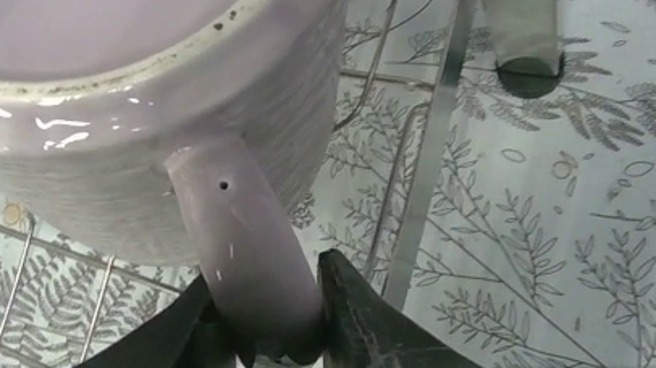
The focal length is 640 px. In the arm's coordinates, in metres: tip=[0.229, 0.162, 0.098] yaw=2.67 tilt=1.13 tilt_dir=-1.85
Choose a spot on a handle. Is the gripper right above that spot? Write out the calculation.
Handle: pixel (257, 273)
Spot straight below the gripper: (280, 262)
Gap right in the picture ≈ 0.013 m (measured parallel to the ground, though from here the point appears left of the landing spot)
Gap up in the picture ≈ -0.007 m
Picture right, in the arm's axes = (cos(yaw), sin(yaw)) = (cos(2.67), sin(2.67)) = (-0.891, 0.454)
Picture up, in the arm's axes = (-sin(yaw), cos(yaw)) = (-0.454, -0.891)
Move = gap right × picture right + gap up × picture up = 0.013 × (-0.891, 0.454) + (-0.007) × (-0.454, -0.891) = (-0.008, 0.012) m
Goal = tip + move = (0.229, 0.162) + (-0.008, 0.012) = (0.221, 0.174) m
Distance to move = √((-0.008)² + 0.012²) = 0.014 m
Lined up (within 0.02 m)? 0.014 < 0.02, so yes
